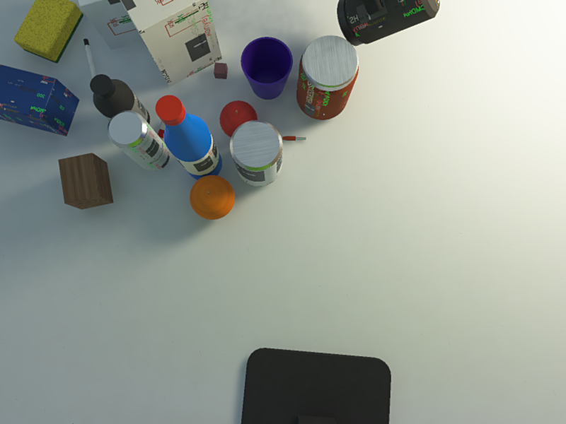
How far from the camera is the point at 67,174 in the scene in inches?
25.12

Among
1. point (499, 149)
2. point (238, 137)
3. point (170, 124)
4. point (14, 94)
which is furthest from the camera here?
point (499, 149)

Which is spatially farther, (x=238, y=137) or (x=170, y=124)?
(x=238, y=137)

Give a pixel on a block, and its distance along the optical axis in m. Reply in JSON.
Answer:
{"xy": [221, 71], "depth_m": 0.707}

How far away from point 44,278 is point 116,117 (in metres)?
0.29

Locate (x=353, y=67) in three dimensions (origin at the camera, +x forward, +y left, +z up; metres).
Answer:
(0.601, -0.099, 0.204)

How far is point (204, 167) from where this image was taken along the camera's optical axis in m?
0.63

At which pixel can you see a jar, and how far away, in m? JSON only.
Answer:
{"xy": [326, 76], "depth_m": 0.598}

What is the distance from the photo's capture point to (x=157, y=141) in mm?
626

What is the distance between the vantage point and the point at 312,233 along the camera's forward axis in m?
0.69

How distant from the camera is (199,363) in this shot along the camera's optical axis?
653 millimetres

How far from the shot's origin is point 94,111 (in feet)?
2.34

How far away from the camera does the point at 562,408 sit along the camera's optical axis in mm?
650

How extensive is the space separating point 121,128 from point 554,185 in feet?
2.23

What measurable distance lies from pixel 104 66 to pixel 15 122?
0.558ft

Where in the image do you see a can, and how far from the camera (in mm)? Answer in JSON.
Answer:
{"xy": [257, 152], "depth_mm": 592}

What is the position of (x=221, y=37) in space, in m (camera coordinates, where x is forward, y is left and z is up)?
(0.737, 0.106, 0.301)

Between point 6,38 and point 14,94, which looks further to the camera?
point 6,38

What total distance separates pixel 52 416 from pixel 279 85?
0.61 m

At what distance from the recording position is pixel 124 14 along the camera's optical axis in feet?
2.16
